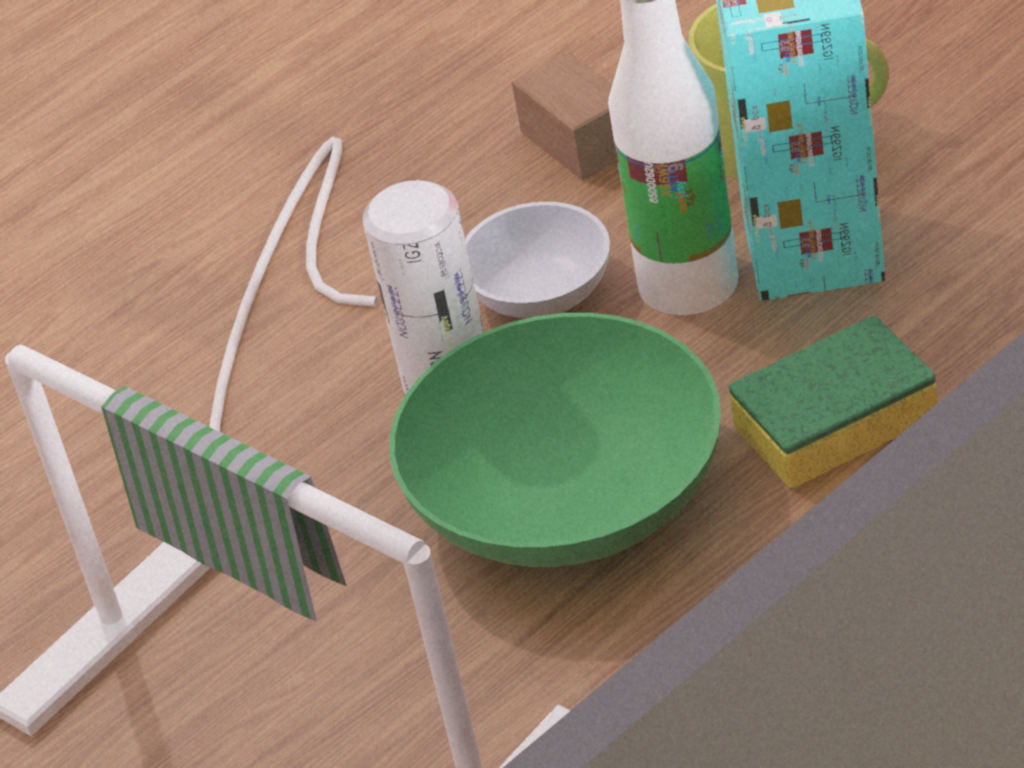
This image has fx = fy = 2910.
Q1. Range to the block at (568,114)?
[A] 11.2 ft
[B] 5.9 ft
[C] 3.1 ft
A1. B

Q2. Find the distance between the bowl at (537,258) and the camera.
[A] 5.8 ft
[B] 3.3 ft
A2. A

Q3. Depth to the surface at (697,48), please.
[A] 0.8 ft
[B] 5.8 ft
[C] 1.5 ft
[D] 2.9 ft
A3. B

